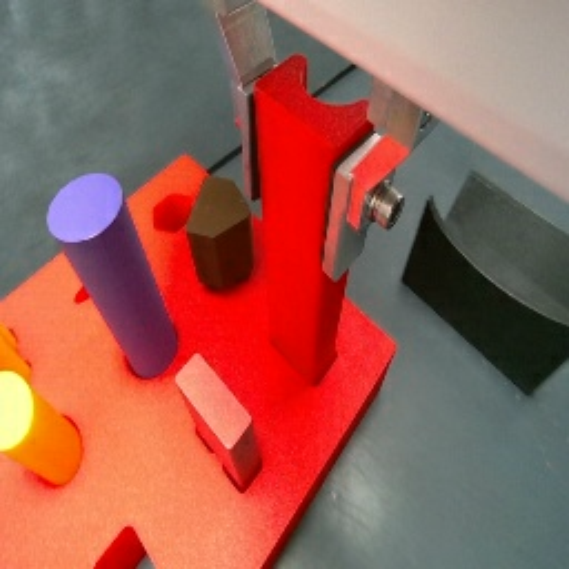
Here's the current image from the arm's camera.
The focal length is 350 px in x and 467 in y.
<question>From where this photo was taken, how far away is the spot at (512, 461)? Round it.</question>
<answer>24 cm</answer>
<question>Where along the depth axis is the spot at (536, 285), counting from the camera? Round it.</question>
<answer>30 cm</answer>
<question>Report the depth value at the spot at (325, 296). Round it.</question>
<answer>16 cm</answer>
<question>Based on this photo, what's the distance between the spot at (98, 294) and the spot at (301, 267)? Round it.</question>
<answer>10 cm</answer>
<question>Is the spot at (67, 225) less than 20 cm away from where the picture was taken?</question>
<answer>yes</answer>
